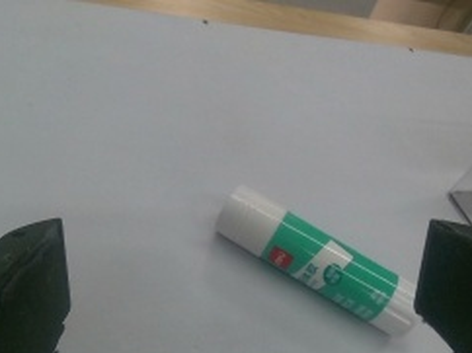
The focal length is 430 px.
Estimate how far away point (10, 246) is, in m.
0.082
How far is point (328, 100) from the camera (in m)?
0.311
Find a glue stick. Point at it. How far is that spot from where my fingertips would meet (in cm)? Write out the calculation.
Where the fingertips would meet: pixel (234, 262), depth ≈ 11.4 cm
Glue stick: pixel (264, 229), depth ≈ 19.1 cm
Forward = object depth − fingertip depth = 19.1 − 11.4 = 7.7 cm
Right of the fingertips ≈ 2.0 cm
Down from the fingertips ≈ -1.0 cm
Total distance = √(forward² + right² + down²) = √(7.7² + 2.0² + (-1.0)²) = 8.0 cm
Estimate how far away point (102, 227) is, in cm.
20.0
